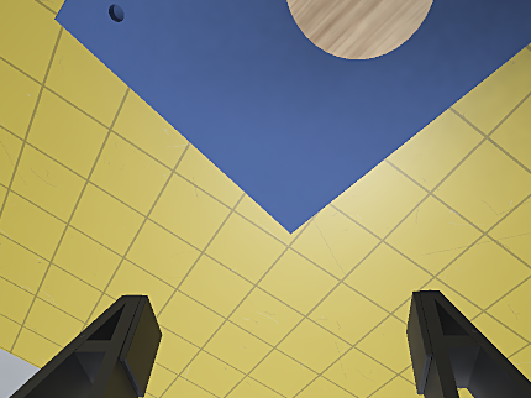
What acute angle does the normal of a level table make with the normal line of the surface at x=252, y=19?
0 degrees
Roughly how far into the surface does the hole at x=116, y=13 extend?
0.4 centimetres
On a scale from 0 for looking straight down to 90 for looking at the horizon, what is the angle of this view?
32 degrees
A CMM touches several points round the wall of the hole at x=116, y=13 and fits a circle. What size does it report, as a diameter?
0.6 centimetres
